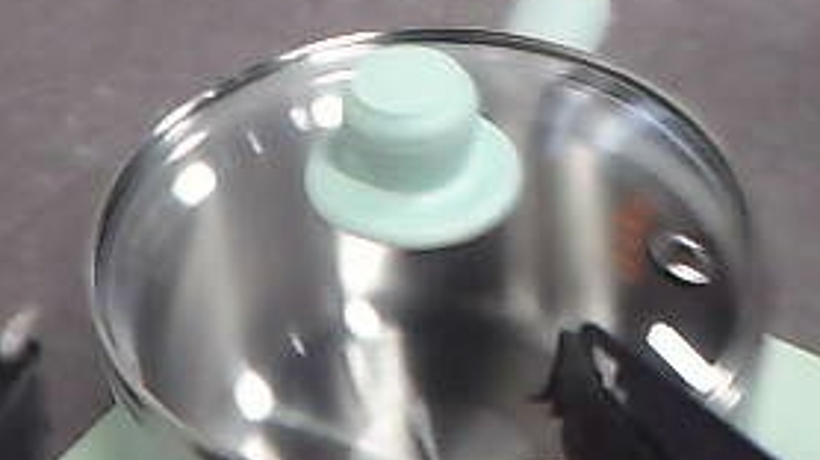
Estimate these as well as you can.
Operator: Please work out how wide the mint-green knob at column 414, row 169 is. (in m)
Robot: Roughly 0.043m
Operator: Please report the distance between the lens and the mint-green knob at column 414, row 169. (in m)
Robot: Roughly 0.298m
